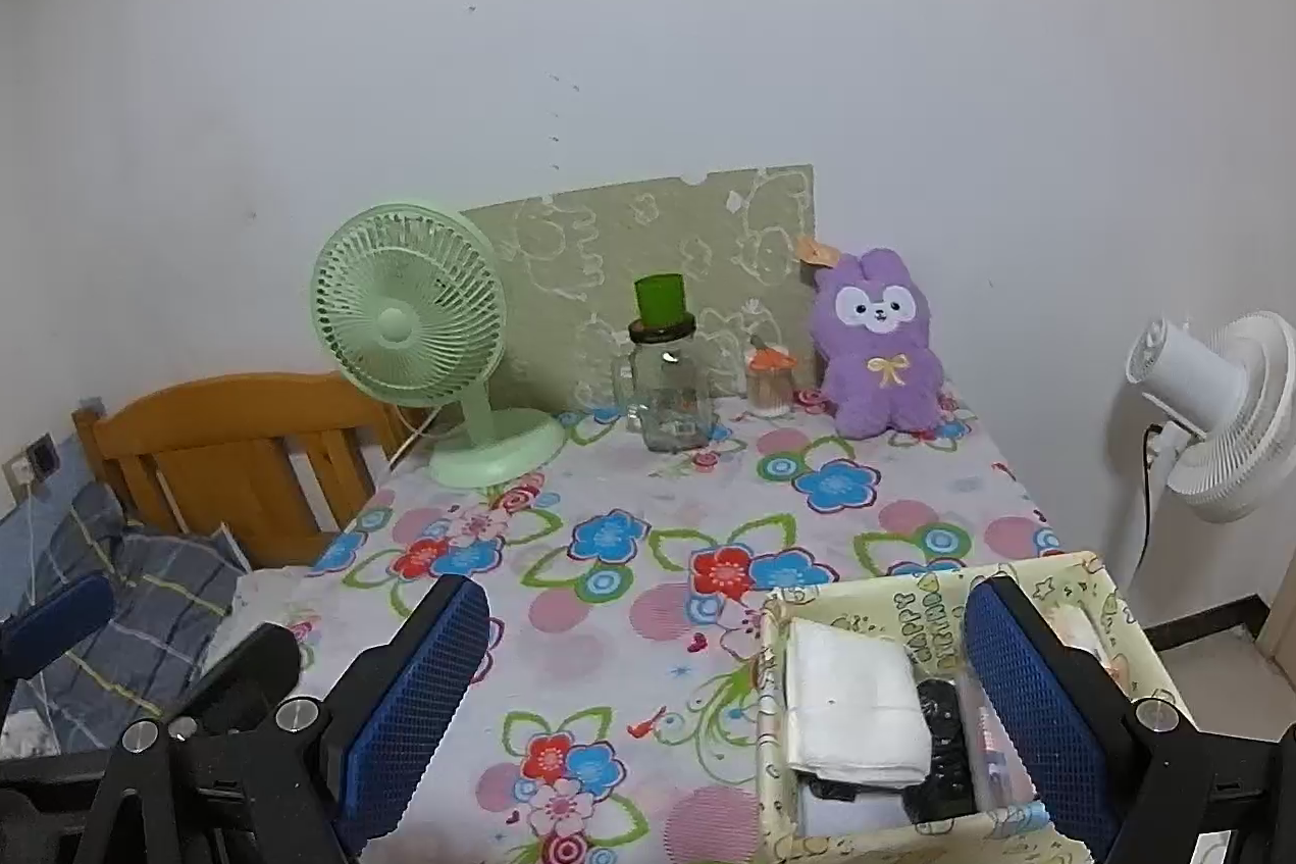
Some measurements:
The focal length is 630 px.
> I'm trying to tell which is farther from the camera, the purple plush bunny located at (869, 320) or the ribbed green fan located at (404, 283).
The purple plush bunny.
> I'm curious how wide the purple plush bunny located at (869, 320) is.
122 mm.
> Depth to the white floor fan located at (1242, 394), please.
587 mm.
